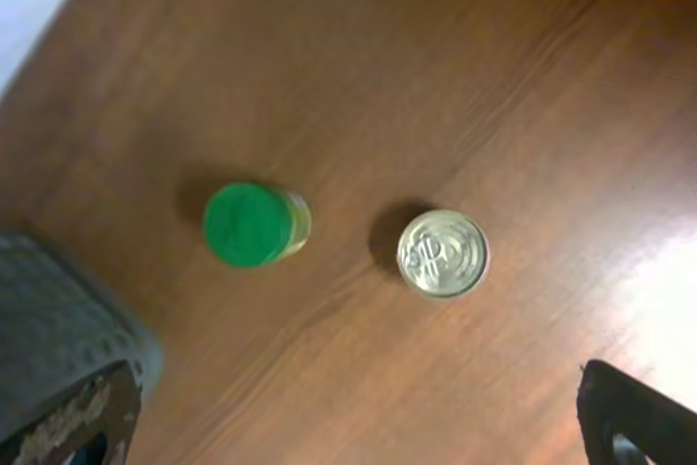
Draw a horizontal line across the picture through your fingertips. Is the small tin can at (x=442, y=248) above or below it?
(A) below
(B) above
(B) above
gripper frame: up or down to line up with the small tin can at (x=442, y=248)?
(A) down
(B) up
(A) down
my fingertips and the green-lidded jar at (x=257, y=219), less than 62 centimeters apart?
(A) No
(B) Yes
(B) Yes
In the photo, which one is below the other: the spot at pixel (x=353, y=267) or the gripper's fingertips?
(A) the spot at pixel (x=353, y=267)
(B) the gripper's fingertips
(B) the gripper's fingertips
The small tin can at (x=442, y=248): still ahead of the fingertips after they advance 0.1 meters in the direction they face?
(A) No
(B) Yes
(B) Yes
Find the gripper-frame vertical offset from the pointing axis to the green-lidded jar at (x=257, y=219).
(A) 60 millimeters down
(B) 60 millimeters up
(A) 60 millimeters down
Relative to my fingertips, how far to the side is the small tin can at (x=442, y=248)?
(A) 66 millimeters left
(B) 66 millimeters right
(B) 66 millimeters right
